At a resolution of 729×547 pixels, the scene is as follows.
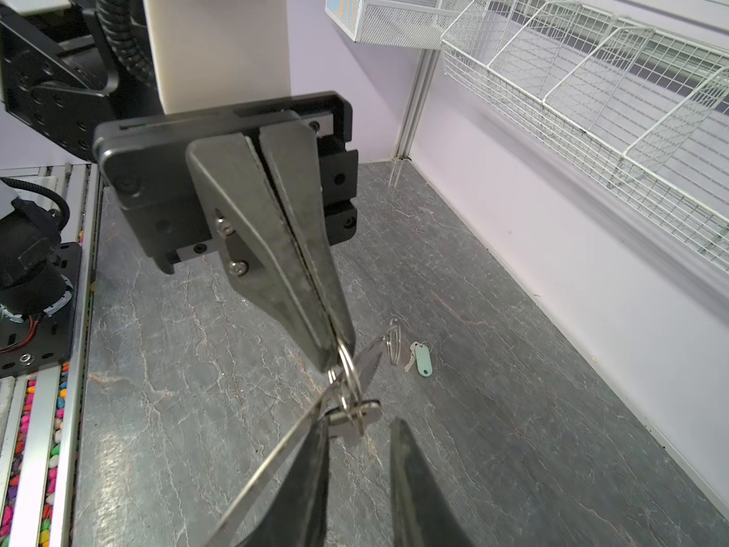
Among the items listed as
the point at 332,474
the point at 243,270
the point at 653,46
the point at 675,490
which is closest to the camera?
the point at 243,270

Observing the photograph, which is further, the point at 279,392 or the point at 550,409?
the point at 550,409

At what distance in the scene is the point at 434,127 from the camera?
0.79m

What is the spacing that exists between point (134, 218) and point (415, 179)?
2.516ft

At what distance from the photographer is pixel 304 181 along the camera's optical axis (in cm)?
10.3

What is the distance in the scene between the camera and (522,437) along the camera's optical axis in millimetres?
433

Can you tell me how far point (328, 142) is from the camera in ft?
0.44

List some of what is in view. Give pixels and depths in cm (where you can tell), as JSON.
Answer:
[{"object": "grey table", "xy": [485, 449], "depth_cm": 41.2}, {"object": "silvery key", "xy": [354, 417]}, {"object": "green-tagged key", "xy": [421, 358], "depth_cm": 47.6}]

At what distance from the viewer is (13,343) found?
363 mm

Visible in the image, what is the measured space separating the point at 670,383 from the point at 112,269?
857 millimetres

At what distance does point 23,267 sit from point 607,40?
30.72 inches

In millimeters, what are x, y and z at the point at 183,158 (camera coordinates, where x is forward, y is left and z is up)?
(101, 62, 36)

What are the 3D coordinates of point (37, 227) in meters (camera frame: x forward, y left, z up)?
(0.331, 0.366, 0.048)

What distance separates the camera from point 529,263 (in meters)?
0.63

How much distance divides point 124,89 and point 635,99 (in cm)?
59.5

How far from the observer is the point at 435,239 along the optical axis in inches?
26.20

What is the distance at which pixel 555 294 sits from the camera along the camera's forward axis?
1.949 ft

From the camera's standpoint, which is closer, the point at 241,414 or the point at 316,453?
the point at 316,453
